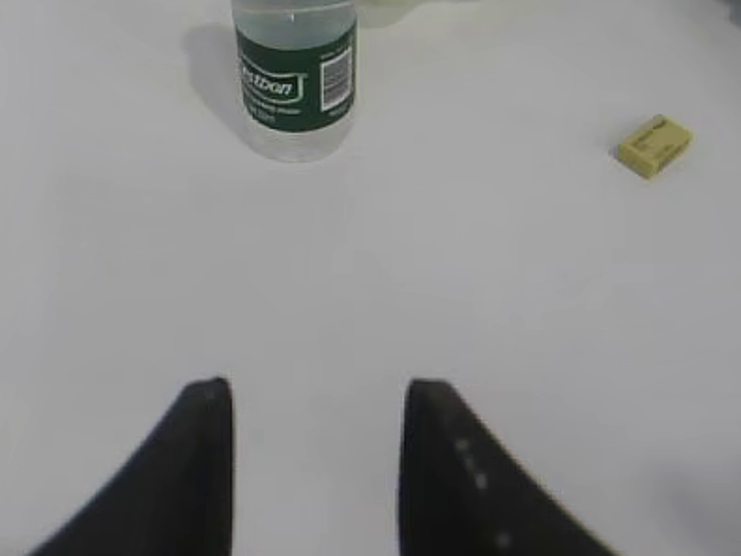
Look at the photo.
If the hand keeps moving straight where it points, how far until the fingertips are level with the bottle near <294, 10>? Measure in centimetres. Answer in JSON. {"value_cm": 30.3}
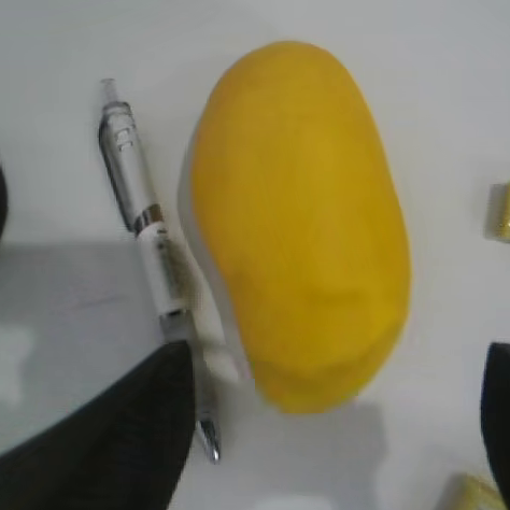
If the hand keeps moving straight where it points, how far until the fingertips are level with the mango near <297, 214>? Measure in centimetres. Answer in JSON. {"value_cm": 4.5}
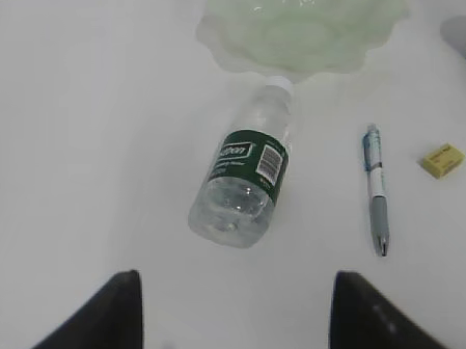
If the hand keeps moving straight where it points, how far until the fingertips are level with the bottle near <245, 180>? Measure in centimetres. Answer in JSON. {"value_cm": 24.9}
